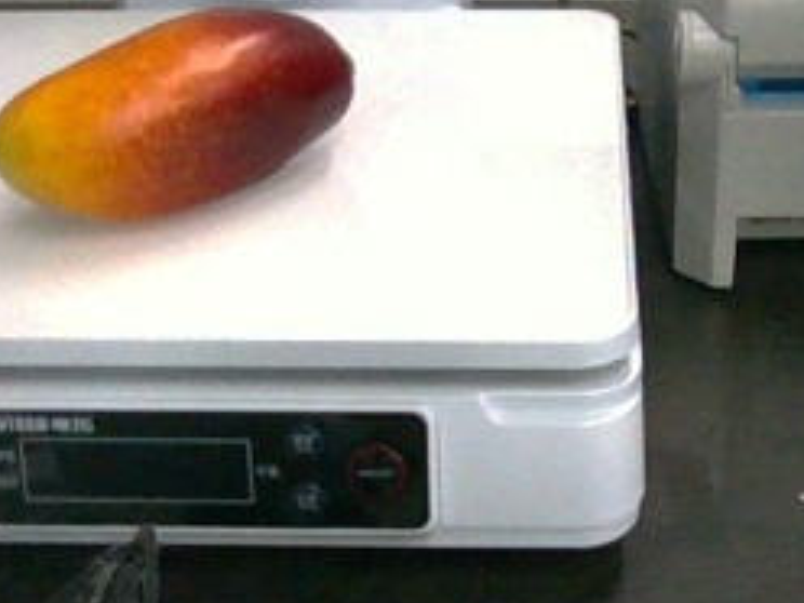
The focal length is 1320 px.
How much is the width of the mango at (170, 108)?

5.8cm

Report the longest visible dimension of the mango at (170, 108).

11.0cm

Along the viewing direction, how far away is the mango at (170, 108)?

40.2cm

